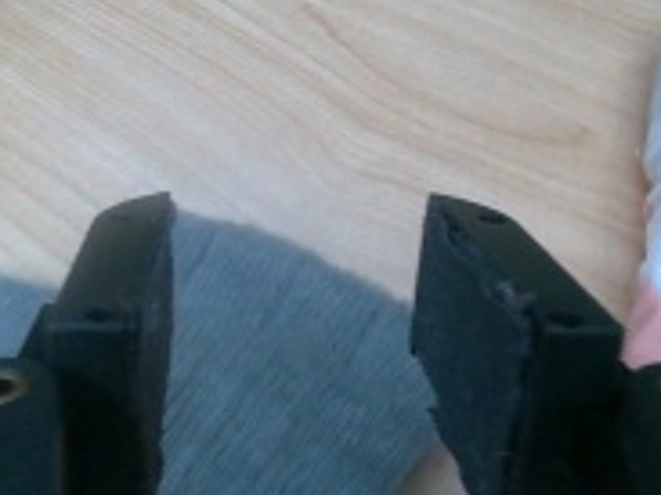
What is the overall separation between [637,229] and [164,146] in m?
0.130

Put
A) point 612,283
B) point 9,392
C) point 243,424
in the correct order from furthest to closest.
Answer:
1. point 612,283
2. point 243,424
3. point 9,392

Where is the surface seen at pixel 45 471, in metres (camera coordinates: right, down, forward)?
(-0.022, 0.017, 0.057)

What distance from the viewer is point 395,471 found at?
0.168 metres

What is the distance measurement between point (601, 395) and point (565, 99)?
0.176 meters

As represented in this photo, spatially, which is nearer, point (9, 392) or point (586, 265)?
point (9, 392)

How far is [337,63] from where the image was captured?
0.805 feet

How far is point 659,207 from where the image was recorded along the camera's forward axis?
190 millimetres

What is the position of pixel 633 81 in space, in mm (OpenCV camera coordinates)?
(87, -49, 241)

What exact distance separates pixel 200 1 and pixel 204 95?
43 mm

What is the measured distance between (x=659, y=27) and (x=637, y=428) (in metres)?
0.214

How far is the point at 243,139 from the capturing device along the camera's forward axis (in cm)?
22.9

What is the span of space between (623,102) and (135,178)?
0.464 ft

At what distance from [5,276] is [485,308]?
0.154m

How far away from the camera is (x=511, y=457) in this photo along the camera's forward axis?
0.079 metres

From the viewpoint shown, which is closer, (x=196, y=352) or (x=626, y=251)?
(x=196, y=352)

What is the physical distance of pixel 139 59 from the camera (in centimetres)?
24.7

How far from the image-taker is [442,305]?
0.315ft

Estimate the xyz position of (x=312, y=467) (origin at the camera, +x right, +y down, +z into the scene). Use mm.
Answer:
(-4, 46, 167)

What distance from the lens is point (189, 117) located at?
23.4cm

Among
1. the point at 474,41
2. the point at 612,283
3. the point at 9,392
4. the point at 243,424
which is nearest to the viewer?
the point at 9,392

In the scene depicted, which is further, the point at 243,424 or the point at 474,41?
the point at 474,41

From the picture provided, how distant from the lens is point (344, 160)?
0.225 metres
